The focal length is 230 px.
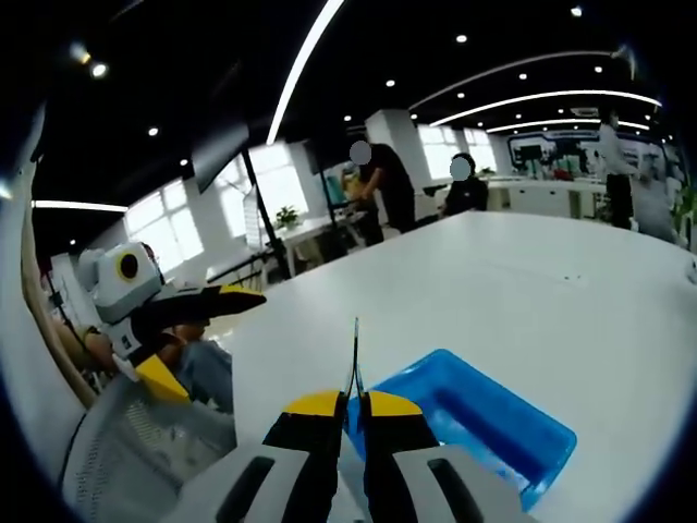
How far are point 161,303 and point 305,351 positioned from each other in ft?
0.790

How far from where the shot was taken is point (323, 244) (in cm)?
272.3

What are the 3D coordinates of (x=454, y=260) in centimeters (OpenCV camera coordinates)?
(25.9, -4.4, 53.8)

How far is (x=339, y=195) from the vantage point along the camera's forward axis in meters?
1.819

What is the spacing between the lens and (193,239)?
3301 millimetres

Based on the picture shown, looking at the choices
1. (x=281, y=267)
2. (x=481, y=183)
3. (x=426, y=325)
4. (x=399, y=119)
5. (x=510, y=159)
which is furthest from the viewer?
(x=510, y=159)

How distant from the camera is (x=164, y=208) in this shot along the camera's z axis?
293.6 cm

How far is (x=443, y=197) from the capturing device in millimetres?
2826

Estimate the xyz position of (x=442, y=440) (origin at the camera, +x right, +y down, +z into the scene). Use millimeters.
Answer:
(83, 148, 159)

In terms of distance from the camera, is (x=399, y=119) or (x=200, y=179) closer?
(x=200, y=179)

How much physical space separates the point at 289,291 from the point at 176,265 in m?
3.921

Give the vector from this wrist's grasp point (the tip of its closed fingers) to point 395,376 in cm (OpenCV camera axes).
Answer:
(3.7, 3.0, 7.3)

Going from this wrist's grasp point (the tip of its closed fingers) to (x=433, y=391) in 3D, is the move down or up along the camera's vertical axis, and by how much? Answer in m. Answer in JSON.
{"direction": "down", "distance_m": 0.057}

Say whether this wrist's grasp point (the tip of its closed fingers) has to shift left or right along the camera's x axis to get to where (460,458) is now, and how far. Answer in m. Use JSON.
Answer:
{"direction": "right", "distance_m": 0.027}

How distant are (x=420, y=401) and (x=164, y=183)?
4.652 meters

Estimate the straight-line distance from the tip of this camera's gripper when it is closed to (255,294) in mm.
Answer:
134

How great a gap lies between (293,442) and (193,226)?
170.31 inches

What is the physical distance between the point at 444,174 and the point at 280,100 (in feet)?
12.331

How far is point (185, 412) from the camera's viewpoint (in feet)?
0.606

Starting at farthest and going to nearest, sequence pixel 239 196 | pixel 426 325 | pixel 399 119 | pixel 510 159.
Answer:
1. pixel 510 159
2. pixel 239 196
3. pixel 399 119
4. pixel 426 325

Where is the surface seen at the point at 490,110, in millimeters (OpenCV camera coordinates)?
(3102, -3754, 3397)

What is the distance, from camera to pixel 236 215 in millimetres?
3551

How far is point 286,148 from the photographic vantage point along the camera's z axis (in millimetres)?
3680

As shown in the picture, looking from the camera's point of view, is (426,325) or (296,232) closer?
(426,325)

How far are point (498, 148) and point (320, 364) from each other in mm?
7303

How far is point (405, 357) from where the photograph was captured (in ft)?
0.943

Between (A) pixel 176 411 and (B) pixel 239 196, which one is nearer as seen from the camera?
(A) pixel 176 411
